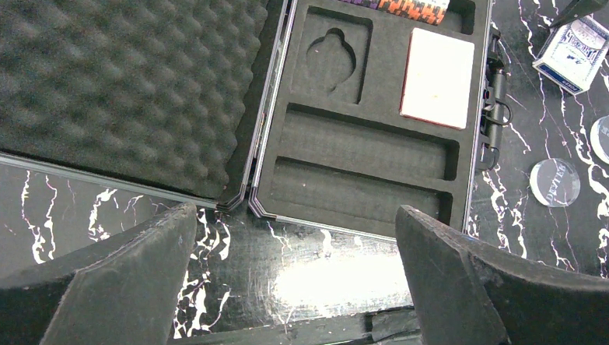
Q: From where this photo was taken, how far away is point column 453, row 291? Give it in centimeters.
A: 9.3 cm
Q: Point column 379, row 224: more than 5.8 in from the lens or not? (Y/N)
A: Y
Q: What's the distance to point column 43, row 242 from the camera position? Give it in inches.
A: 12.4 in
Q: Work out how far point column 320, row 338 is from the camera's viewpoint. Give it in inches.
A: 13.9 in
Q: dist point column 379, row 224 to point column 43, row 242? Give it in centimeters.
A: 31.9 cm
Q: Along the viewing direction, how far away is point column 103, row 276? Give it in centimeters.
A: 8.0 cm
